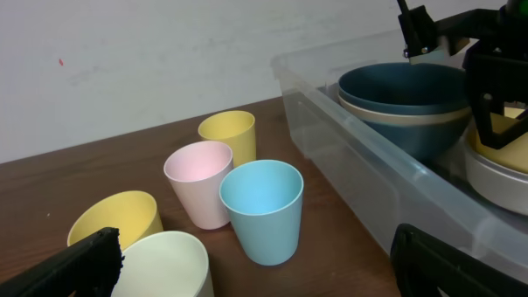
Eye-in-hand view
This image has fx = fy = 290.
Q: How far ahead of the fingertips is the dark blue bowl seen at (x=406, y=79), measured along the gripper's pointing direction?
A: 0.334 m ahead.
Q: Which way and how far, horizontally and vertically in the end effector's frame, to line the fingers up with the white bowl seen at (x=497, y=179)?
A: It's 0.226 m right and 0.072 m down.
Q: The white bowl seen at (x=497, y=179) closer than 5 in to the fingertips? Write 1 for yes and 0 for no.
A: 0
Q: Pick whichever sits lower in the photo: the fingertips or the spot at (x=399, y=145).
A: The fingertips are lower in the photo.
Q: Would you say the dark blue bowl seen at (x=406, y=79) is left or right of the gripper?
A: Right, as far as I can tell.
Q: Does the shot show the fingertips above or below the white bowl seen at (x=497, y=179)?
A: In the shot, the fingertips are below the white bowl seen at (x=497, y=179).
